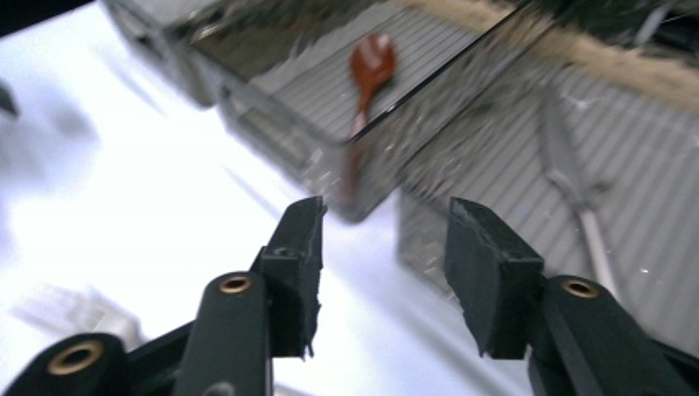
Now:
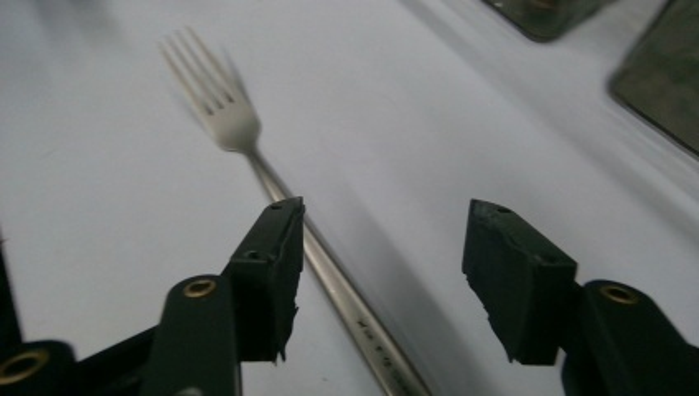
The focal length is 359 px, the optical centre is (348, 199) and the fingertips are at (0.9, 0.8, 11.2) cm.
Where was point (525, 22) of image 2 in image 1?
[341, 210]
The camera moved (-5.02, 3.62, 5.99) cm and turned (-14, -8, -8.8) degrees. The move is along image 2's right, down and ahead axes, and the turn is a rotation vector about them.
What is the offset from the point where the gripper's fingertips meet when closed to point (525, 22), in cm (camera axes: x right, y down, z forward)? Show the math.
Match in image 1: (341, 210)
Lens distortion: small
Without the rotation = (341, 210) rotated by (14, 8, 8.8) degrees = (397, 124)
Parallax in x = 397 − 525 = -128 px
Pixels from centre = 397 − 348 = 49 px
Depth = (focal length × move right − pixels from centre × move ahead) ÷ parallax = (359 × (-5.02) − 49 × 5.99) ÷ (-128) = (-1802.18 − 293.51) ÷ (-128) = -2095.69 ÷ (-128) = 16.4 cm
Right of the camera = (x − centre x) × depth ÷ focal length = (525 − 348) × 16.4 ÷ 359 = 8.1 cm
Down from the camera = (y − centre y) × depth ÷ focal length = (22 − 199) × 16.4 ÷ 359 = -8.1 cm
From the fingertips = (right, down, depth) − fingertips = (8.1, -8.1, 16.4) − (0.9, 0.8, 11.2) = (7.2, -8.9, 5.2) cm
Between the fingers? no
